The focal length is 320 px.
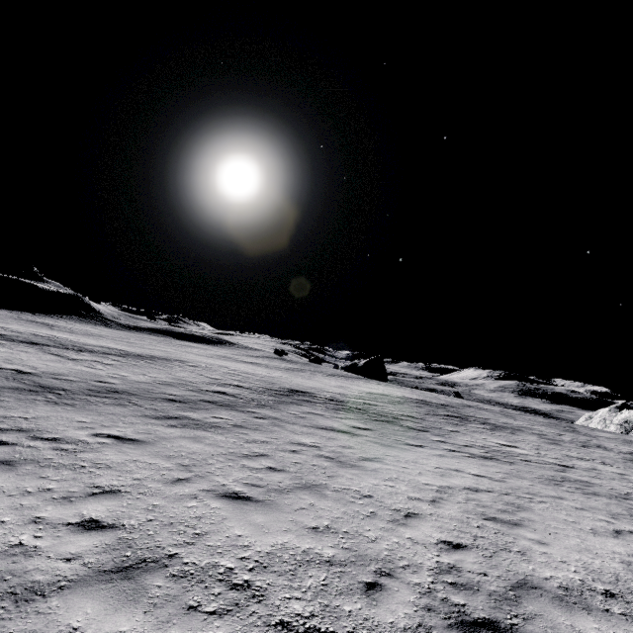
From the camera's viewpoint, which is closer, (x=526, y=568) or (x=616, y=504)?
(x=526, y=568)

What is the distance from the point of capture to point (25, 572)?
3.45 meters

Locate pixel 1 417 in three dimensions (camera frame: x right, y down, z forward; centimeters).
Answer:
(-813, 262, 816)

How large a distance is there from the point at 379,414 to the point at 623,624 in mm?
16529

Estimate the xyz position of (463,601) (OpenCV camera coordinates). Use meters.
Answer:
(1.97, 3.83, 4.25)

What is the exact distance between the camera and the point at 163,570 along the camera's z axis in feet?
12.6

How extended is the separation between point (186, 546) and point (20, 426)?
648cm

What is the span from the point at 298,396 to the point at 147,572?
18.5 metres

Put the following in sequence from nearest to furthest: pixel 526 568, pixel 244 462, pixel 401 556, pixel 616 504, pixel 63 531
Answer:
pixel 63 531, pixel 401 556, pixel 526 568, pixel 244 462, pixel 616 504

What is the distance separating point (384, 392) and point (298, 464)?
1246 inches

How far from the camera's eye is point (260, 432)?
1125 centimetres

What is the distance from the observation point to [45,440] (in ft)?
23.6

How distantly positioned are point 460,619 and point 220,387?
17471 millimetres

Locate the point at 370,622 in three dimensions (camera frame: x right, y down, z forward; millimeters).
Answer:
(615, 3491, 3609)

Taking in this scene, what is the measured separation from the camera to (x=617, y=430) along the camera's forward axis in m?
46.2

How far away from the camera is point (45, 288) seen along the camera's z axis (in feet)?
212

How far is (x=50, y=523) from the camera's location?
4.34 m

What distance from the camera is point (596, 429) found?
40.8m

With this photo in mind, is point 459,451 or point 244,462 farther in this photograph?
point 459,451

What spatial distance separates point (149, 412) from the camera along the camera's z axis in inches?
440

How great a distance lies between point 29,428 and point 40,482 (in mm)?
3320

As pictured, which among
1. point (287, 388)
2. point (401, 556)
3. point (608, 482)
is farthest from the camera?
point (287, 388)

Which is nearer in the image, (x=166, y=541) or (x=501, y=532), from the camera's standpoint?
(x=166, y=541)
